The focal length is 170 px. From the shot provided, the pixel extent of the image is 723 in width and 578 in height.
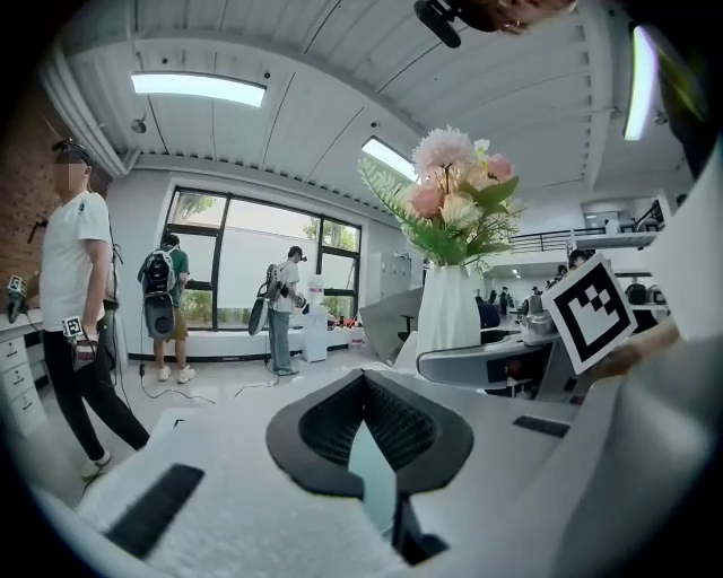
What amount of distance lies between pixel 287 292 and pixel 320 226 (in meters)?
1.720

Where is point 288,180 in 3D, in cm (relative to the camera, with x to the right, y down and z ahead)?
(-116.1, -169.0, 232.4)

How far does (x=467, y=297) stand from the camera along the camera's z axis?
0.162 m

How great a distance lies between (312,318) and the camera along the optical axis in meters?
2.378

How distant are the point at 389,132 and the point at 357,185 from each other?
116.9 centimetres

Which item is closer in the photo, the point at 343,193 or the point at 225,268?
the point at 225,268

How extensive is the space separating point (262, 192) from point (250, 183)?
237 millimetres

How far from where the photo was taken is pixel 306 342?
2.380m

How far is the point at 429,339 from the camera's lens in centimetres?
16.4

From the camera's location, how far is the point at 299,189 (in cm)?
244.6

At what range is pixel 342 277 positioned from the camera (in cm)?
347.6

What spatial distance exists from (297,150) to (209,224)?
169.6cm

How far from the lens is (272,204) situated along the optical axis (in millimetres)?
2543

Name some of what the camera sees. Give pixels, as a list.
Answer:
- big windows (251,255)

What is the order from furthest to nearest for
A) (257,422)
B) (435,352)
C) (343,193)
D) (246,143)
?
(343,193), (246,143), (257,422), (435,352)

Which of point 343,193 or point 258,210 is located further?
point 343,193

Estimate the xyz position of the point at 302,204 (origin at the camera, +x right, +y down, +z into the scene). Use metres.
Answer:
(-1.032, -1.412, 2.693)

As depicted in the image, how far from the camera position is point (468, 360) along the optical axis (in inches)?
4.68
